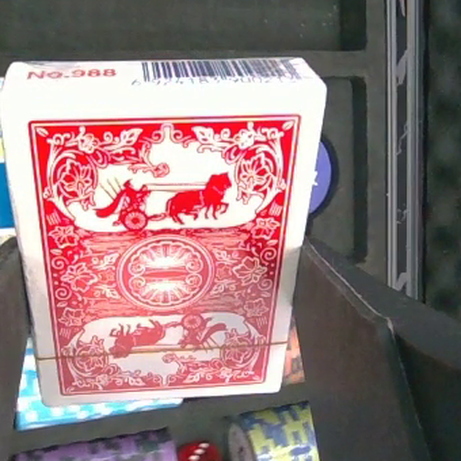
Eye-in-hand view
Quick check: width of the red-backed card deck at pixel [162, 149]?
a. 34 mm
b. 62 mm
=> b
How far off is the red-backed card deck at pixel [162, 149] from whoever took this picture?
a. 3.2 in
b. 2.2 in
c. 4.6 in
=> c
